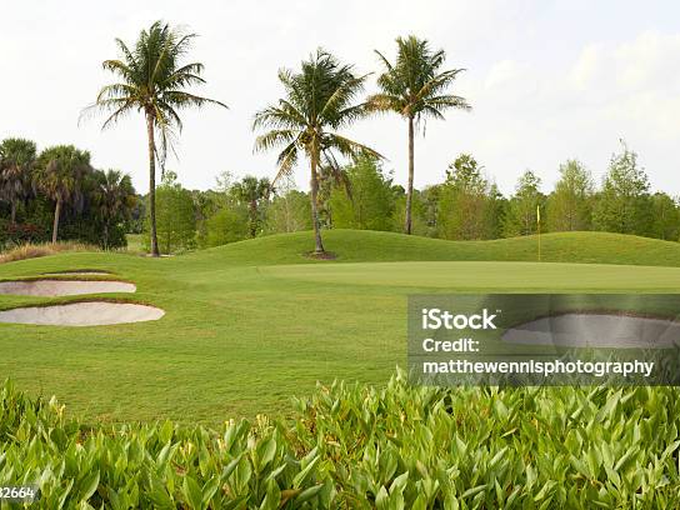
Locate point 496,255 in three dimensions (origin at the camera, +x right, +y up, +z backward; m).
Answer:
(9.51, -0.04, -40.02)

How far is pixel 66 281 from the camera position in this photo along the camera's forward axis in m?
20.9

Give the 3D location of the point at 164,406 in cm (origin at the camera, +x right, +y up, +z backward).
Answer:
(-175, -151, -658)

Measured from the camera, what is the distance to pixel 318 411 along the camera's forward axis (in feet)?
15.6

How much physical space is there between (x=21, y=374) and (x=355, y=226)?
5176cm

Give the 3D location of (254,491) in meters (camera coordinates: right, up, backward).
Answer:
(-0.38, -1.04, -2.91)

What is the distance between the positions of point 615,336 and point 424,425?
172 centimetres

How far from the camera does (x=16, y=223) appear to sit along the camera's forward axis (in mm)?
54200

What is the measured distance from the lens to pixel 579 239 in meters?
41.7

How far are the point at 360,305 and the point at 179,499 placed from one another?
11855 mm

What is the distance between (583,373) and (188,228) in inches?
2441

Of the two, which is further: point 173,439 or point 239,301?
point 239,301

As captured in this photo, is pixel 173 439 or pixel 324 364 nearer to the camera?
pixel 173 439

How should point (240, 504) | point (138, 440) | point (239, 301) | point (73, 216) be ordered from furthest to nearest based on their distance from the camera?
1. point (73, 216)
2. point (239, 301)
3. point (138, 440)
4. point (240, 504)

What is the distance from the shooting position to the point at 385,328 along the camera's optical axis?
11634mm

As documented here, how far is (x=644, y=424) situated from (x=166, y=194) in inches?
2434

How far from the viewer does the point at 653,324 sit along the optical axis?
4.29 m

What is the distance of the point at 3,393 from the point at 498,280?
15.5 metres

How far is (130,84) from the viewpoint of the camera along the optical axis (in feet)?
126

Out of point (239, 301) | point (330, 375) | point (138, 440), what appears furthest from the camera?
point (239, 301)

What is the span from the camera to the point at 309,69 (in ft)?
121

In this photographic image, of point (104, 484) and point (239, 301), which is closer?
point (104, 484)

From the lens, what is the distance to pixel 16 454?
319cm
